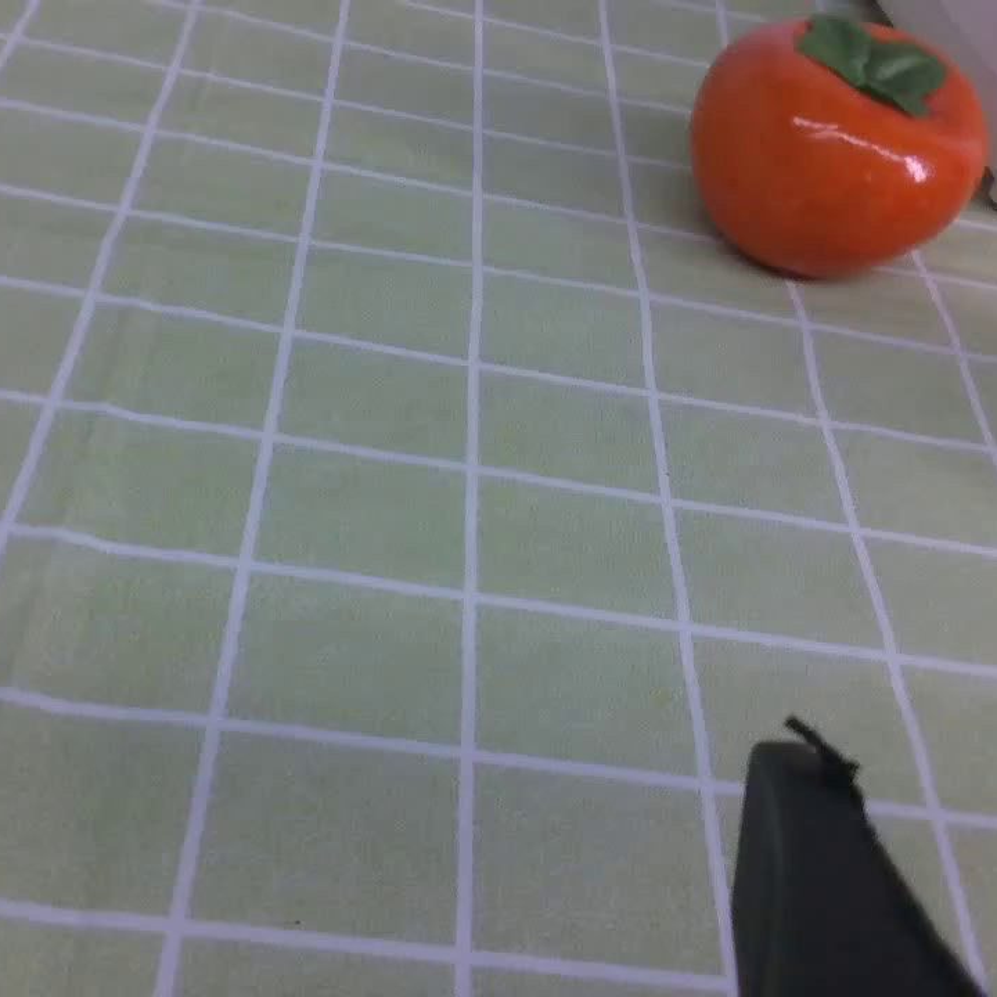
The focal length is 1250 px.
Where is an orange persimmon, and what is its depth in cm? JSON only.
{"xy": [837, 147], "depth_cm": 33.9}
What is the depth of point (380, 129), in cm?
39.0
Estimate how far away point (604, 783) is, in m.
0.24
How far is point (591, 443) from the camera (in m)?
0.31
